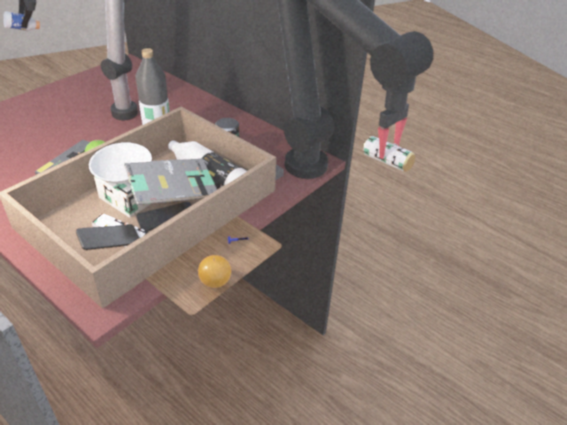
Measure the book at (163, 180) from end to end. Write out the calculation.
True span ~ 21.6 cm
Opposite edges: (130, 183), (210, 176)
Apparent span = sqrt((210 - 130)**2 + (183 - 176)**2) = 80 px
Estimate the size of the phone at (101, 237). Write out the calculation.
True span ~ 14.2 cm
Opposite edges: (79, 239), (138, 234)
Apparent span = sqrt((138 - 79)**2 + (239 - 234)**2) = 59 px
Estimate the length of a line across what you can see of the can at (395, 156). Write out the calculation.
True span ~ 14.0 cm
Opposite edges: (364, 144), (413, 163)
Apparent span = sqrt((413 - 364)**2 + (163 - 144)**2) = 53 px
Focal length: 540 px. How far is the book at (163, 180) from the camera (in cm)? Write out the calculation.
Depth = focal length * true span / apparent span = 540 * 21.6 / 80 = 145.8 cm
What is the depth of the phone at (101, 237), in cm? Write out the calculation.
Depth = focal length * true span / apparent span = 540 * 14.2 / 59 = 130.0 cm
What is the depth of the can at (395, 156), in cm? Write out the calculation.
Depth = focal length * true span / apparent span = 540 * 14.0 / 53 = 142.6 cm
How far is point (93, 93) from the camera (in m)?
1.993
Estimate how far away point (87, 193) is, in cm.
155.4
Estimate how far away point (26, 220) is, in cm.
131.5
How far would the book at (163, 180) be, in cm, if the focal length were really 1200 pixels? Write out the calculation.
Depth = focal length * true span / apparent span = 1200 * 21.6 / 80 = 324.0 cm
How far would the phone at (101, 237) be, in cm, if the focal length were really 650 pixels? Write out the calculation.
Depth = focal length * true span / apparent span = 650 * 14.2 / 59 = 156.4 cm
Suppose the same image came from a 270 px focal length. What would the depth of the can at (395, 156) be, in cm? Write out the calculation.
Depth = focal length * true span / apparent span = 270 * 14.0 / 53 = 71.3 cm
